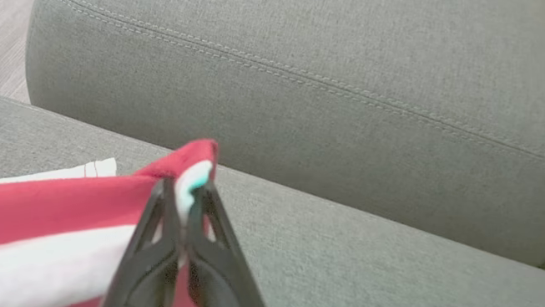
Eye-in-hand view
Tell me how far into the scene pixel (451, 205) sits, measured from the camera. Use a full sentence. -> The camera is separated from pixel (451, 205) by 0.395 meters.
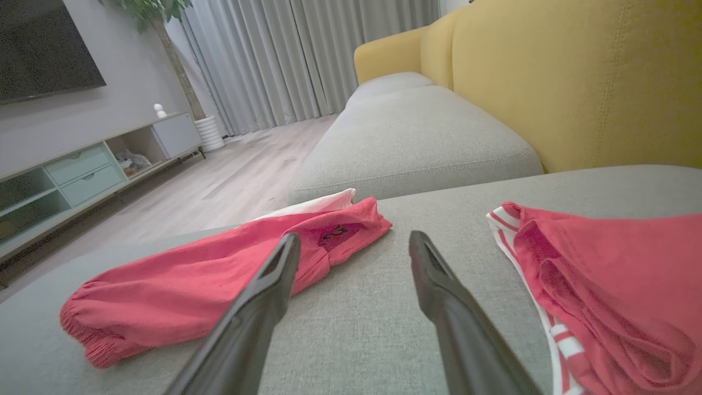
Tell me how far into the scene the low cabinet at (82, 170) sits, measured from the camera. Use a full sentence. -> The camera is separated from the low cabinet at (82, 170) by 1.699 meters.
